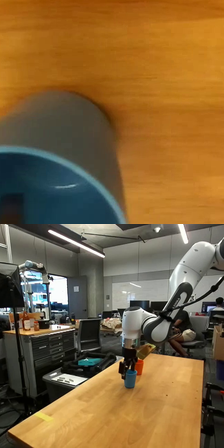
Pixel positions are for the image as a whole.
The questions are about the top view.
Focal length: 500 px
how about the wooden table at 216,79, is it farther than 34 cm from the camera nope
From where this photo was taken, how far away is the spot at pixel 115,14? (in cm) 22.7 cm
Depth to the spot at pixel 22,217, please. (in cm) 13.7 cm
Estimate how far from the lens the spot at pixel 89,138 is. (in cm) 18.7 cm
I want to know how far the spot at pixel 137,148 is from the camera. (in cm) 24.8 cm
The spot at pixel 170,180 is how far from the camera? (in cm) 25.3 cm
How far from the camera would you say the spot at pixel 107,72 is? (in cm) 23.6 cm
